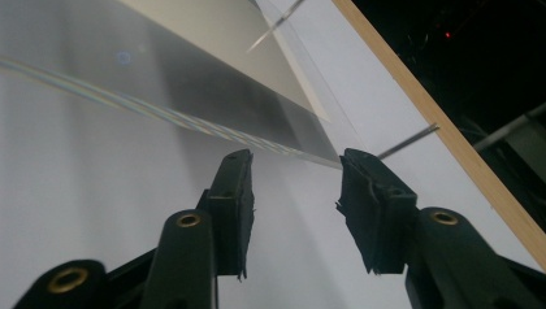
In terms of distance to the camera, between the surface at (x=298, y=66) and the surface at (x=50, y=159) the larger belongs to the surface at (x=298, y=66).
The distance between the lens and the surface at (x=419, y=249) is 65 millimeters.
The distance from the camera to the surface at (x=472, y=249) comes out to 56 millimeters.
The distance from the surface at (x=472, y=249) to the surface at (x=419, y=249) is 11 millimeters.
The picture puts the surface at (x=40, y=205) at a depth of 157 millimeters.
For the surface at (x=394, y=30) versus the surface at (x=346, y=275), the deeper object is the surface at (x=394, y=30).
